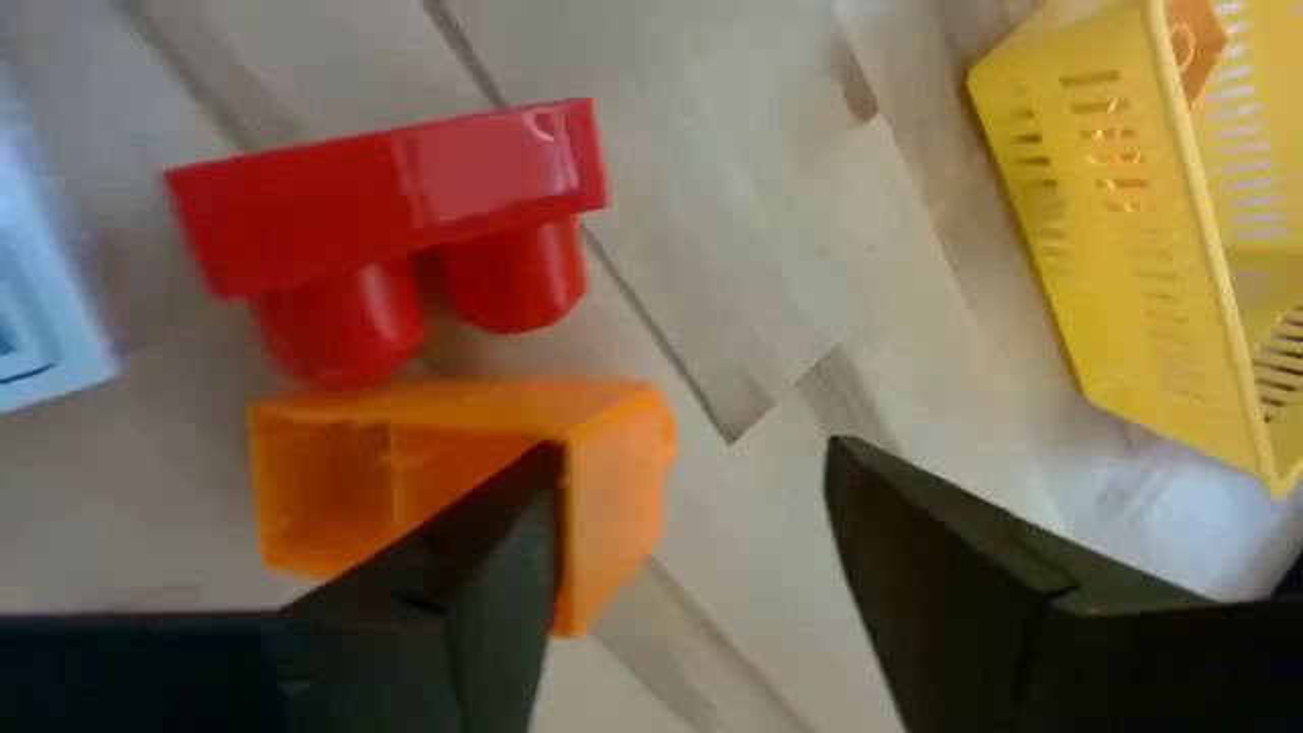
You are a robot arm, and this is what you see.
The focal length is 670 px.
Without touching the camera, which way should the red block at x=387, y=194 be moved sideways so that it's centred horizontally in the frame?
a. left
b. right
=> b. right
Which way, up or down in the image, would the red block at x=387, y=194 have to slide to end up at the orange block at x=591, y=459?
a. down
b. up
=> a. down
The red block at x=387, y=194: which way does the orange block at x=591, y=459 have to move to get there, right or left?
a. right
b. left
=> b. left
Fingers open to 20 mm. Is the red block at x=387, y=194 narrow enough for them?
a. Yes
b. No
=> b. No
